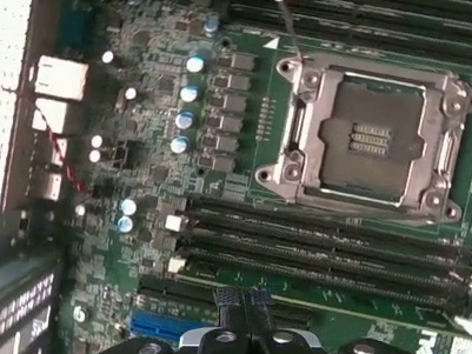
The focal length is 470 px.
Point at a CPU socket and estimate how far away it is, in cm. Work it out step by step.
Pixel: (373, 132)
Edges: (286, 121), (457, 155)
Apparent size = sqrt((457 - 286)^2 + (155 - 121)^2) = 174 px
Actual size: about 8.5 cm
Depth = focal length * actual size / apparent size = 470 * 8.5 / 174 = 23.0 cm
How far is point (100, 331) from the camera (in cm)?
25.1
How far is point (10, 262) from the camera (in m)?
0.216
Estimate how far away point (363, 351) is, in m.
0.097
